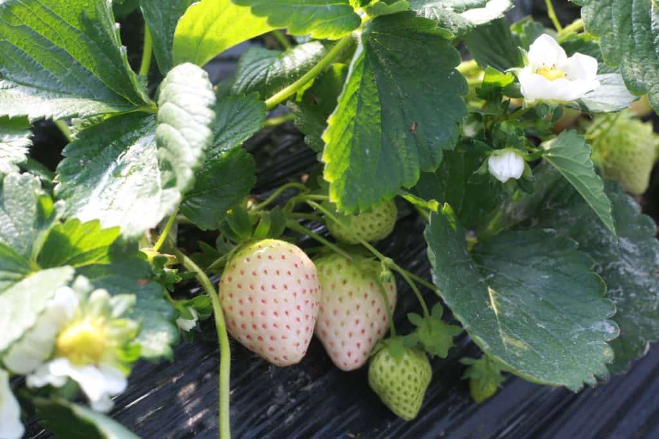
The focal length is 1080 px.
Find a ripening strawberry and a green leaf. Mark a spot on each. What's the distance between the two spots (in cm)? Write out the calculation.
Ripening strawberry: at (271, 300), depth: about 37.8 cm
Green leaf: at (392, 110), depth: about 37.2 cm
Gap across the image: about 7.8 cm
Depth gap = 37.8 - 37.2 = 0.6 cm
Straight-line distance = sqrt(gap across the image^2 + depth gap^2) = sqrt(7.8^2 + 0.6^2) = 7.8 cm
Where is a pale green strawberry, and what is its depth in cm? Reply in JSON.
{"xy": [352, 307], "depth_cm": 39.7}
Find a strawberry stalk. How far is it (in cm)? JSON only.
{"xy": [380, 257], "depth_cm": 39.5}
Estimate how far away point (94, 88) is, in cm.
37.5
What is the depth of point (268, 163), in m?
0.480
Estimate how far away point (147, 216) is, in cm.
33.1
